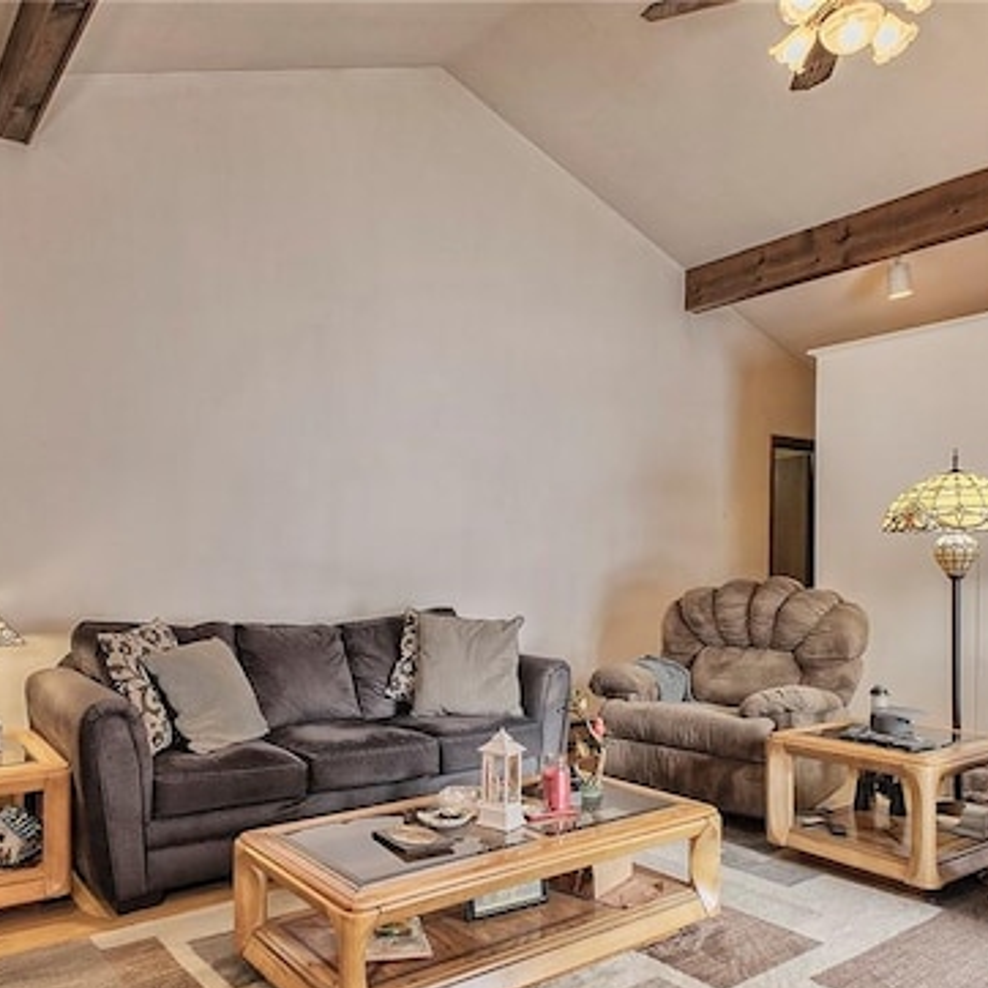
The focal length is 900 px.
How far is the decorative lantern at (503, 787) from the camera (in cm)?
246.7
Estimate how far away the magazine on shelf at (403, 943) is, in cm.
226.1
